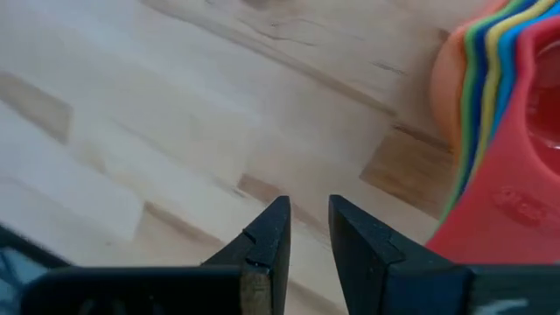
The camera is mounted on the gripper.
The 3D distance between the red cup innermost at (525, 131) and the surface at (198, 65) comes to 0.158 m.
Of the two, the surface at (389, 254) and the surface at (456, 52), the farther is the surface at (456, 52).
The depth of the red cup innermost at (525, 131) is 0.083 m.
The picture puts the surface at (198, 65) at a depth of 0.170 m.
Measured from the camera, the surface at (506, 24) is 0.082 m away.
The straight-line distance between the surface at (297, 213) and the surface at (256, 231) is 0.115 m.
